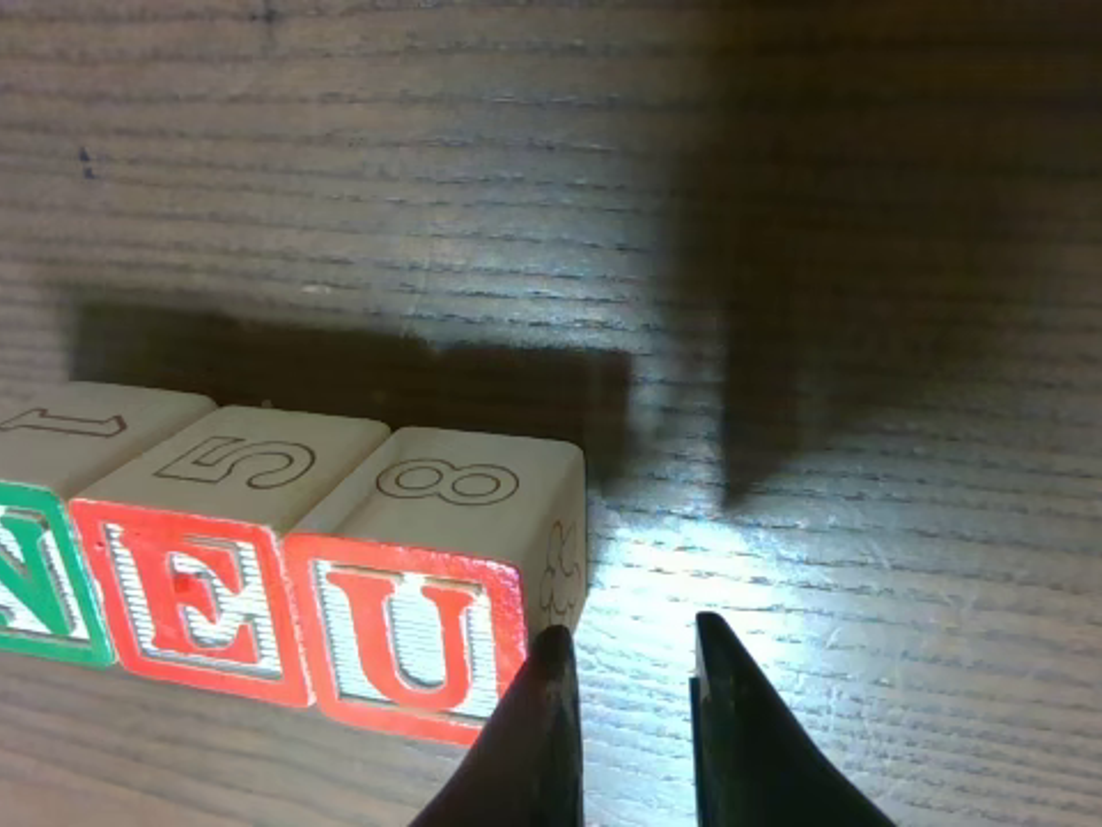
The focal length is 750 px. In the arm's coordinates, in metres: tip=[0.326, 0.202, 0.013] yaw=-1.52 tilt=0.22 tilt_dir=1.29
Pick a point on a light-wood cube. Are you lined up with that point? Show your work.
Light-wood cube: at (184, 520)
Spot straight below the gripper: (643, 581)
Error right in the image ~ -0.052 m
Error up in the image ~ 0.023 m
Image right, in the arm's axes = (cos(yaw), sin(yaw)) = (cos(-1.52), sin(-1.52)) = (0.051, -0.999)
Image up, in the arm's axes = (-sin(yaw), cos(yaw)) = (0.999, 0.051)
Move = error right * image right + error up * image up = -0.052 * (0.051, -0.999) + 0.023 * (0.999, 0.051) = (0.020, 0.053) m
Target = tip + move = (0.326, 0.202) + (0.020, 0.053) = (0.346, 0.255) m
Distance to move = sqrt(0.020**2 + 0.053**2) = 0.057 m
Lined up (within 0.02 m)? 0.057 >= 0.02, so no
